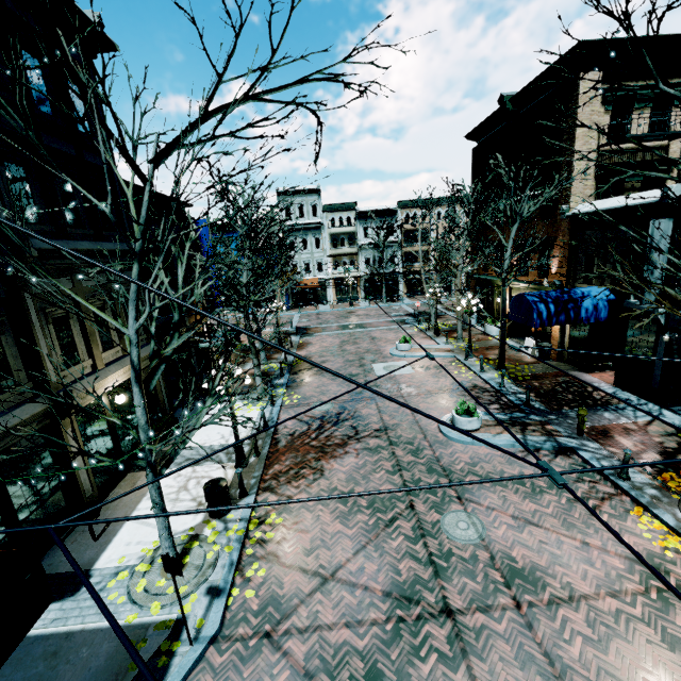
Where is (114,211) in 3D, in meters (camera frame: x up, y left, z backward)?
(4.59, 8.03, -12.09)

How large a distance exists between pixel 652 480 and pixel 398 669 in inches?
330

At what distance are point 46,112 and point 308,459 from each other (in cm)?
1268

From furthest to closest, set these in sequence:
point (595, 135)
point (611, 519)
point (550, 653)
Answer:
point (595, 135)
point (611, 519)
point (550, 653)

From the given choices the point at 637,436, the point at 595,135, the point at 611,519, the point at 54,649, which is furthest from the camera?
the point at 595,135

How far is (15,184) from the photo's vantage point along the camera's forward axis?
8.23 metres

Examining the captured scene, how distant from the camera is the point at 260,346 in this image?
21234 mm

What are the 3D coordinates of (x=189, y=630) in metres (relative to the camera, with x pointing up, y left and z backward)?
(-5.41, 2.81, -6.35)

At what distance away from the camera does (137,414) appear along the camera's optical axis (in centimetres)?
658

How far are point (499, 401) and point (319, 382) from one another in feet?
28.8

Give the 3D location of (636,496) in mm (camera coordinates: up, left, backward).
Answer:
(-3924, -7459, -8570)

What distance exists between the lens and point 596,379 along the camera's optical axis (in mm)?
15469

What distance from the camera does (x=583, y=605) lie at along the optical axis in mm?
6324

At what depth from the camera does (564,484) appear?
2.27 meters

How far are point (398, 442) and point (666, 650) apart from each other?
747 centimetres

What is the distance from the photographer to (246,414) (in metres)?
15.0

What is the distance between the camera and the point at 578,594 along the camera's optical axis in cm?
654

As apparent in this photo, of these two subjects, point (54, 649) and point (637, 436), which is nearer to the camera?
point (54, 649)

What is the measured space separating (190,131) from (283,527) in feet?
28.9

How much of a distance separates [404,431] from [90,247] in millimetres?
11894

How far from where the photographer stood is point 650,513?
816 cm

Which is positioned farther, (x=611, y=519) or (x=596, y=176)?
(x=596, y=176)

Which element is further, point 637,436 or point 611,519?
point 637,436
